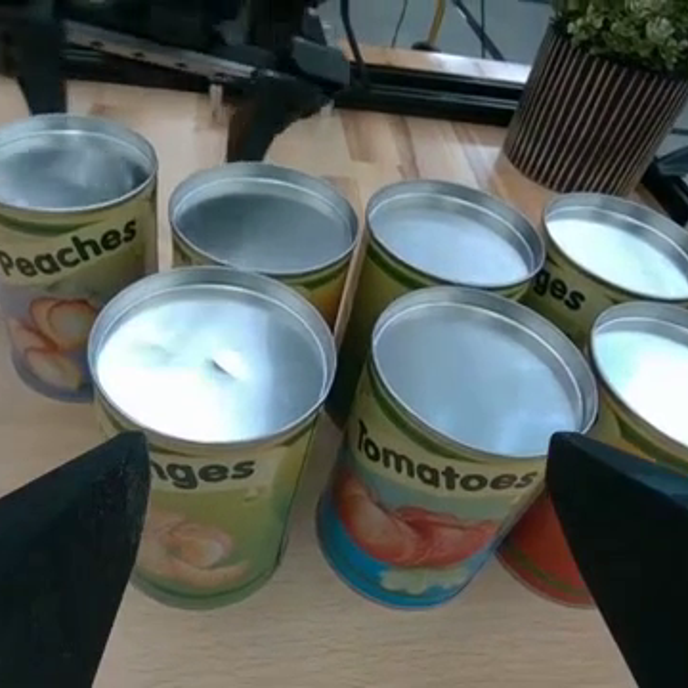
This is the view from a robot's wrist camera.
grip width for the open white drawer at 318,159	not in the image
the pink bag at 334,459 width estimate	not visible
